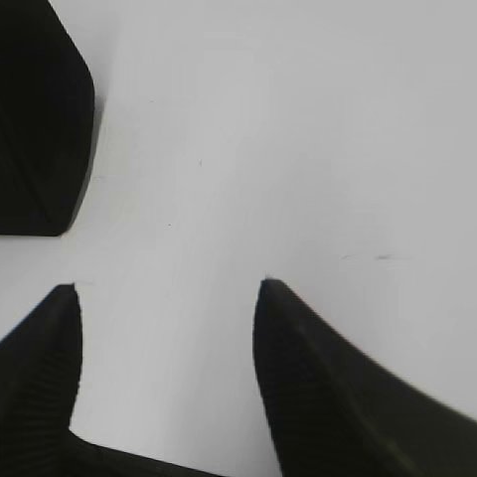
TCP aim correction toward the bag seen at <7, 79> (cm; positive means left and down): (9.9, -2.6)
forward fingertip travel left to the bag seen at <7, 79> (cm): 22.7
